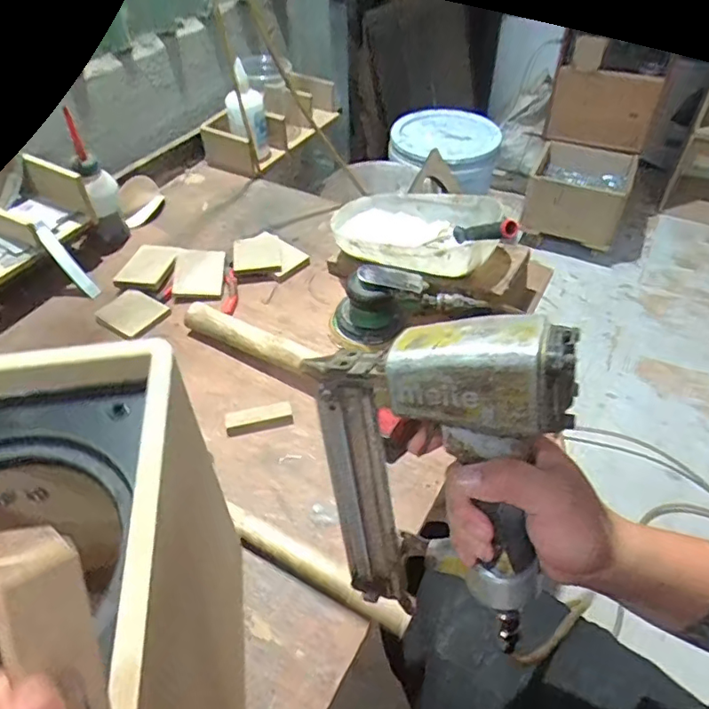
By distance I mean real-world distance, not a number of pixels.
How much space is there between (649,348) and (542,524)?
127.2cm

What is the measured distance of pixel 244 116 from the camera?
0.943 metres

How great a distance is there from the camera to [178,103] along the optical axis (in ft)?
3.537

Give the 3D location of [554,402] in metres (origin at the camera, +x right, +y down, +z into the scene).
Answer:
(0.106, 0.026, 0.293)

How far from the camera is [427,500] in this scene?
0.608 meters

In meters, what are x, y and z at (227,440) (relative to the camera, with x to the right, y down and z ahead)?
(-0.152, 0.102, 0.656)

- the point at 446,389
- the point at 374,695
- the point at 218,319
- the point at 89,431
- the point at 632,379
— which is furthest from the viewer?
the point at 632,379

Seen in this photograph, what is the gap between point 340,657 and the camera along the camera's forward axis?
0.499 metres

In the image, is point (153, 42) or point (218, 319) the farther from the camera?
point (153, 42)

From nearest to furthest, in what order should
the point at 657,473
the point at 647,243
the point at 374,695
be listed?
1. the point at 374,695
2. the point at 657,473
3. the point at 647,243

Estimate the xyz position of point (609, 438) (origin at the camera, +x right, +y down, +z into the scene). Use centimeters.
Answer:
(56.4, 18.5, 121.9)

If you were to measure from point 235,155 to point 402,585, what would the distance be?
2.726 feet

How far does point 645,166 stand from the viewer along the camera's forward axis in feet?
6.087

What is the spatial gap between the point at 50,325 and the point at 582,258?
1.447 meters

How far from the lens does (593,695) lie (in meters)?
0.444

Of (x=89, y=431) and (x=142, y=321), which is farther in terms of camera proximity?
(x=142, y=321)

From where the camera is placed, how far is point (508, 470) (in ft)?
1.055

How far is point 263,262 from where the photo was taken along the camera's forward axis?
2.779 ft

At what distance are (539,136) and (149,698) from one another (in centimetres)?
187.7

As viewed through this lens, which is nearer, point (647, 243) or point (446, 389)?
point (446, 389)

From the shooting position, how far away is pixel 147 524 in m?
0.275

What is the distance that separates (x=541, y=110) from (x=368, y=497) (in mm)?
1670

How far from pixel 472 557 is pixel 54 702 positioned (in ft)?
0.853
